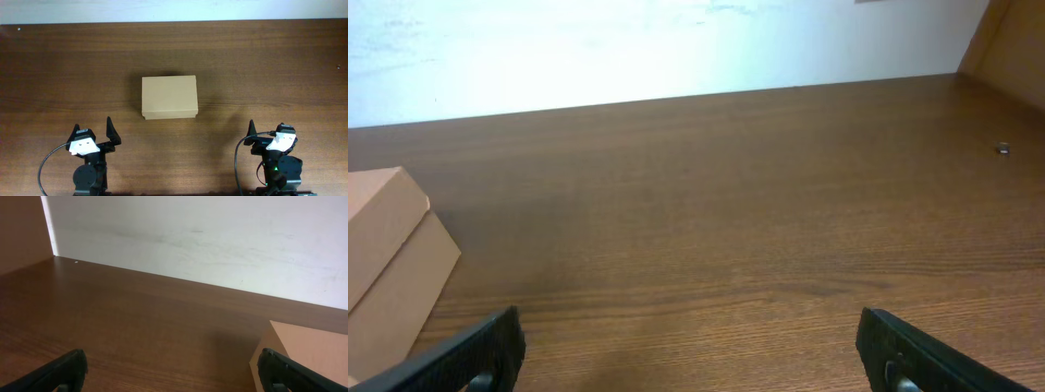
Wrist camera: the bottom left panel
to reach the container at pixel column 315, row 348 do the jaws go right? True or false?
True.

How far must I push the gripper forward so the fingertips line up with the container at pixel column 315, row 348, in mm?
114 mm.

